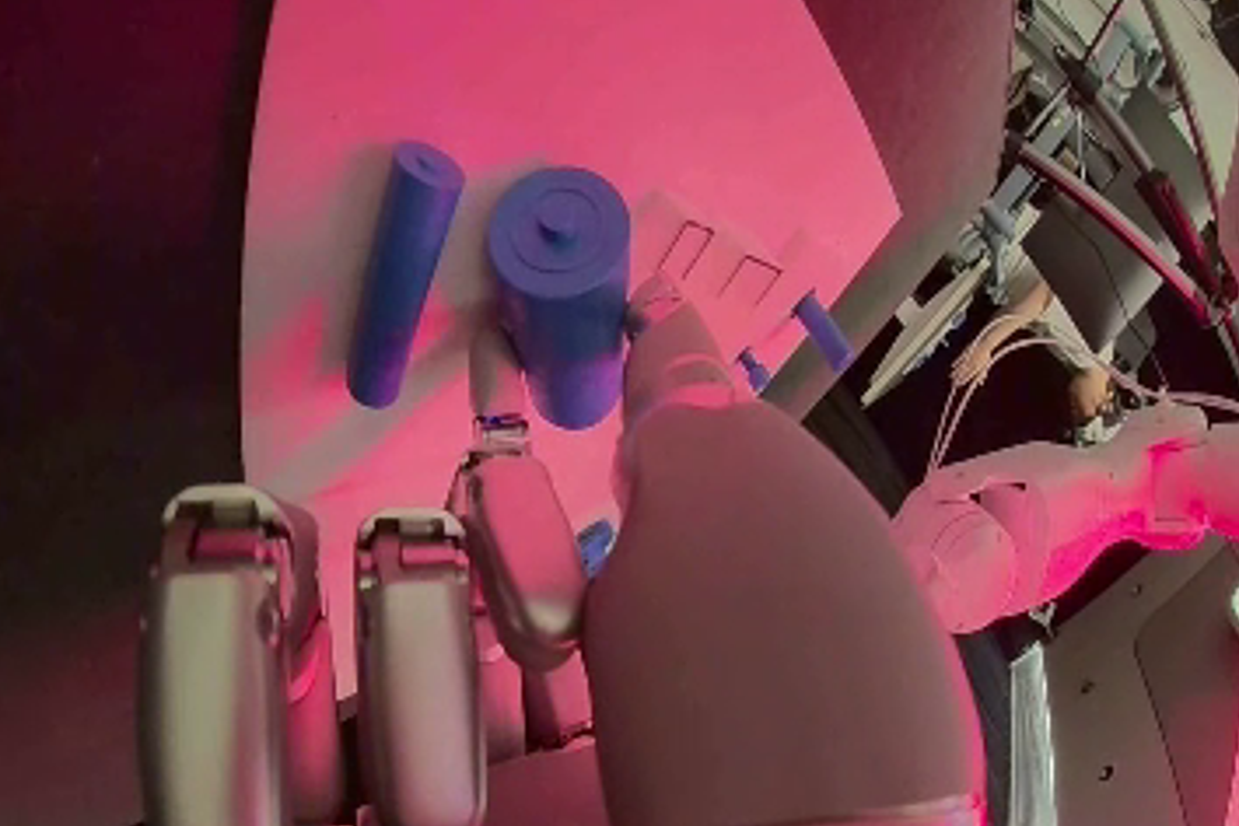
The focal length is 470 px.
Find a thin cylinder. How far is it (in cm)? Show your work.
Pixel: (404, 271)
Opposite edges: (359, 401), (435, 149)
Apparent span = √((435 − 359)² + (401 − 149)²) = 263 px
Physical span ≈ 5.0 cm
Depth = focal length × physical span / apparent span = 470 × 5.0 / 263 = 8.9 cm
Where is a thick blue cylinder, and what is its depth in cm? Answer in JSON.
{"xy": [565, 285], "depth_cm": 10.3}
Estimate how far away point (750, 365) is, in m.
0.27
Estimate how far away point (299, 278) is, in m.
0.09
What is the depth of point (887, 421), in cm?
240.0
